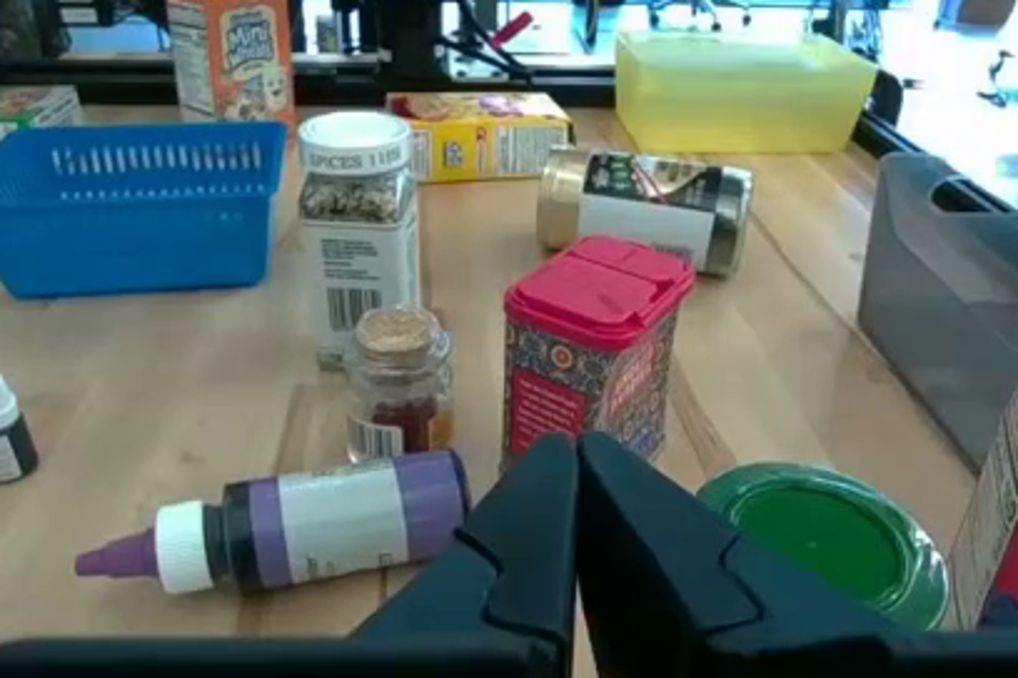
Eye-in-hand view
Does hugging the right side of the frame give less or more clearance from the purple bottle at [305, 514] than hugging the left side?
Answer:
more
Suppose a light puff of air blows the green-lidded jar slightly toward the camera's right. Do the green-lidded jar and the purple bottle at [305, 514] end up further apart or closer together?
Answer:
further apart
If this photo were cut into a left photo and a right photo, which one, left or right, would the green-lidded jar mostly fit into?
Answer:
right
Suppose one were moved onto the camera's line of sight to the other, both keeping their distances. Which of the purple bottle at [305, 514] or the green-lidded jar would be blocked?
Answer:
the purple bottle
